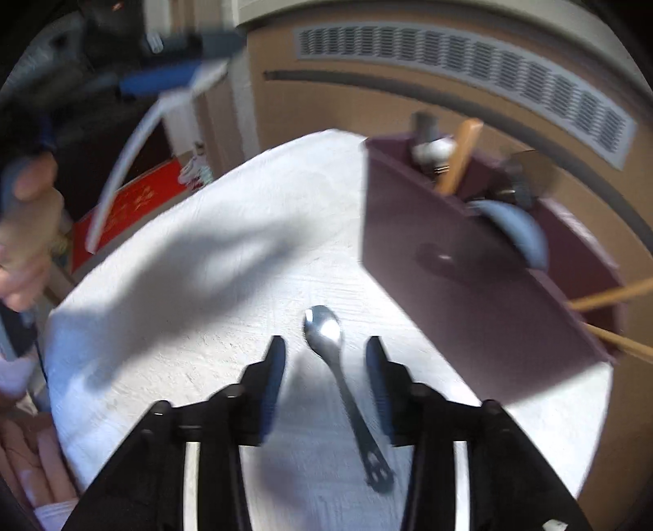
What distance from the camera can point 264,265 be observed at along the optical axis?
0.231 meters

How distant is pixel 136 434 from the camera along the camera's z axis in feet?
0.164

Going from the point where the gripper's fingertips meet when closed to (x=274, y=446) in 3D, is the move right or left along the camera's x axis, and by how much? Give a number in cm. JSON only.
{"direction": "left", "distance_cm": 3.4}

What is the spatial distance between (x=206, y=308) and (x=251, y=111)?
63.7cm

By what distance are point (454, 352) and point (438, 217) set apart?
0.100m

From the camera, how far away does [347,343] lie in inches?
7.24

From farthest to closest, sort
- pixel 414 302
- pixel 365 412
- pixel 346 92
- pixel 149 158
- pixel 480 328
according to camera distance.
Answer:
1. pixel 149 158
2. pixel 346 92
3. pixel 414 302
4. pixel 365 412
5. pixel 480 328

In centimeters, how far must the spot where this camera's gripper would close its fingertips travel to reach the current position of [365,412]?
6.5

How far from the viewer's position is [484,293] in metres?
0.114

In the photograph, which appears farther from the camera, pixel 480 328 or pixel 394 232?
pixel 394 232

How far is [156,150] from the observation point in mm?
1438

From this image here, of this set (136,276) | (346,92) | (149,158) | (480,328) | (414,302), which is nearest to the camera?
(480,328)

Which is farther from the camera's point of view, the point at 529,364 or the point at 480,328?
the point at 480,328

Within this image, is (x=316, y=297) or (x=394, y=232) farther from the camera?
(x=316, y=297)

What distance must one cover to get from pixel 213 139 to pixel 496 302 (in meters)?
0.747

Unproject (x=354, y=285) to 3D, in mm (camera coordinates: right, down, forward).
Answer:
(25, 7, 216)

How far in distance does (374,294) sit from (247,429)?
162 mm

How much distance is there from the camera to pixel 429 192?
0.390ft

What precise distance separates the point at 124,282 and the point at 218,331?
156 mm

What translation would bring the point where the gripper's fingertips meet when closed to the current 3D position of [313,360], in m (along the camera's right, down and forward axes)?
(-0.010, 0.024, 0.047)

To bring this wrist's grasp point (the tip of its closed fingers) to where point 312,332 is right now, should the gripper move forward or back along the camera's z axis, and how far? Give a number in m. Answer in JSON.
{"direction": "forward", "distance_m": 0.054}

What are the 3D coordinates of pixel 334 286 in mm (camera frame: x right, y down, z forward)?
(7, 8, 216)

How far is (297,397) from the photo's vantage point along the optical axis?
0.523ft

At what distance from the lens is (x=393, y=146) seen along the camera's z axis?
161 millimetres

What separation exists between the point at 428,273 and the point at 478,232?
0.052 m

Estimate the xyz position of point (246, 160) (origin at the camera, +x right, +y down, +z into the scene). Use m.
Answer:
(-0.240, -0.356, 0.678)

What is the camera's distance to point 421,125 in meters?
0.155
